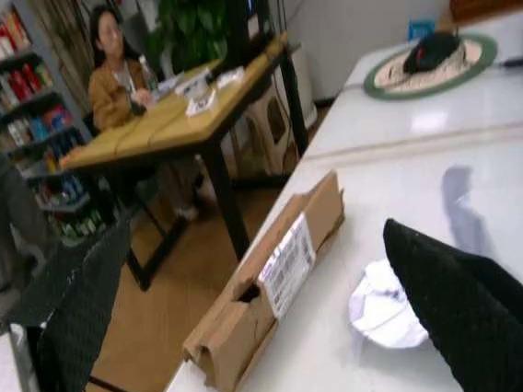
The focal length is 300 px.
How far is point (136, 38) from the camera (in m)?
2.695
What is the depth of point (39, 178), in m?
2.594
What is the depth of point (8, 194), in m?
1.895
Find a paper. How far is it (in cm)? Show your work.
Location: (382, 308)
Edges: (362, 279), (400, 349)
Size in the image = sqrt((400 - 362)**2 + (349 - 279)**2) = 80 px
True size ~ 6.9 cm
Distance = focal length * true size / size in the image = 300 * 6.9 / 80 = 25.9 cm
